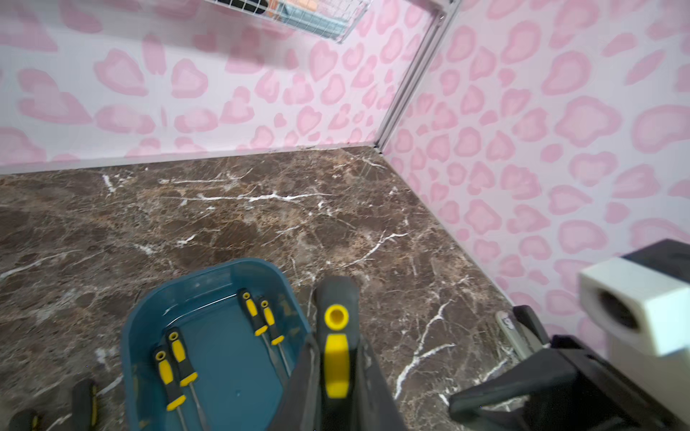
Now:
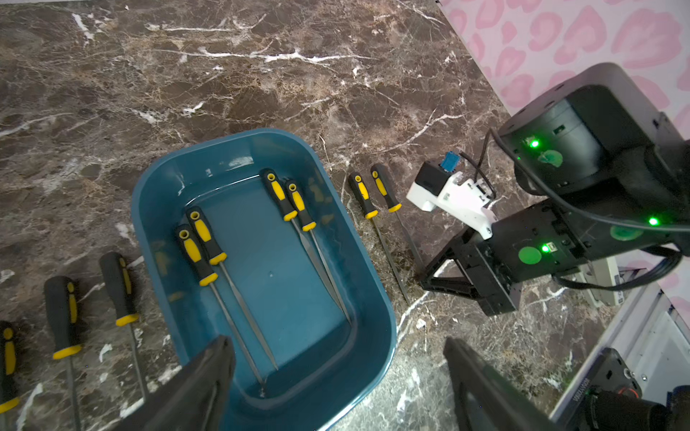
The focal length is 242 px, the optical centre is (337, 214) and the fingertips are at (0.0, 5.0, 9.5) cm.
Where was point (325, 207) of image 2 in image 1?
[293, 321]
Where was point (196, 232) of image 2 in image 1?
[171, 353]
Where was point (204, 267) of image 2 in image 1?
[174, 389]
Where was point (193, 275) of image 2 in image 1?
[163, 398]
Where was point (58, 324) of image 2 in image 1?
out of view
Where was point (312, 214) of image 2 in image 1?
[281, 328]
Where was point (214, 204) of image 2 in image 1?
[191, 323]
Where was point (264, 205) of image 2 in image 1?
[238, 322]
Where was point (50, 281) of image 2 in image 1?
[17, 416]
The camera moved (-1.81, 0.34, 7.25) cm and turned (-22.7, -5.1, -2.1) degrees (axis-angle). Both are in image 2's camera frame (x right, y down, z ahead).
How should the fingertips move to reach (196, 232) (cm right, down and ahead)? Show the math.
In image 1: (171, 353)
Lens distortion: small, but non-square pixels can throw off triangulation
Depth by eye ~ 24.4 cm
Right of the camera = (x - centre x) * depth / focal length = (196 - 337) * 24.4 / 242 = -14.2 cm
Down from the camera = (y - centre y) * depth / focal length = (232 - 214) * 24.4 / 242 = 1.8 cm
From the fingertips = (right, down, depth) - fingertips = (-14.2, 1.8, 24.4) - (0.0, 5.0, 9.5) = (-14.2, -3.2, 14.9) cm
Would closing now pinch that exact spot? no
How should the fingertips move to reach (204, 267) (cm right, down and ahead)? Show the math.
In image 1: (174, 389)
Lens distortion: small, but non-square pixels can throw off triangulation
Depth by eye ~ 23.7 cm
Right of the camera ~ -13.0 cm
Down from the camera ~ 4.9 cm
From the fingertips = (right, down, depth) - fingertips = (-13.0, 4.9, 23.7) - (0.0, 5.0, 9.5) = (-13.0, -0.1, 14.2) cm
Would closing now pinch that exact spot? no
